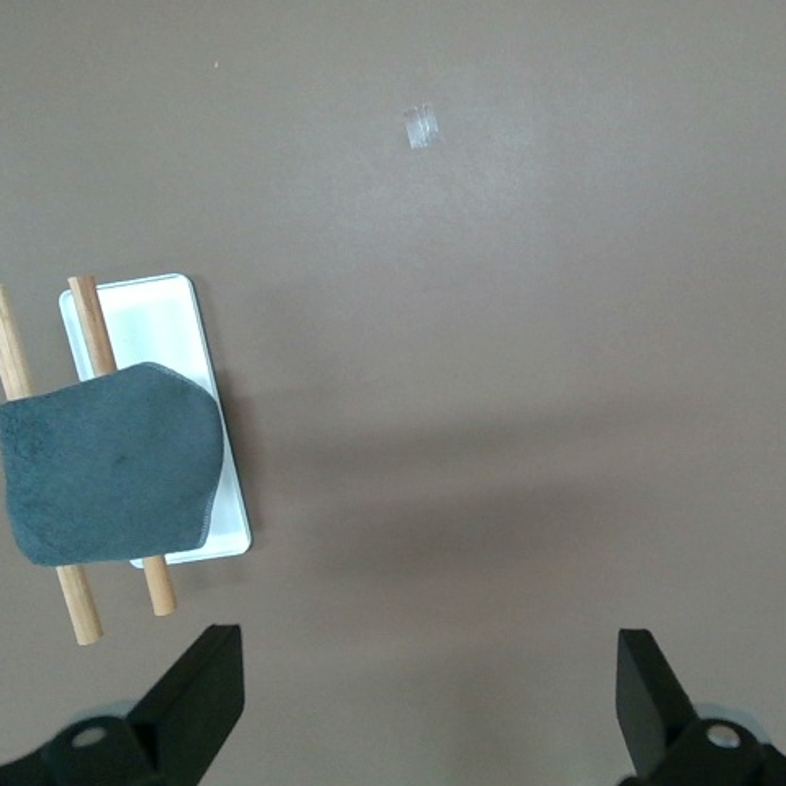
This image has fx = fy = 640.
<question>In the wrist-mounted camera's frame, is an up or a down shift needed to point at the white tray at (153, 320)?</question>
<answer>up</answer>
<question>Should the TCP slide left or right to align with the dark grey cloth at (113, 457)?</question>
<answer>left</answer>
<question>Where does the white tray at (153, 320) sit laterally compared with the fingertips in meters? Positive means right.</question>
<answer>-0.250</answer>
<question>With 0.6 m more along my pointing direction, would I still be short of the white tray at (153, 320)? Return a boolean.</question>
<answer>false</answer>
<question>Report the distance the dark grey cloth at (113, 457) lies ahead of the fingertips along the gripper's heading. (in meters)</question>
<answer>0.250</answer>
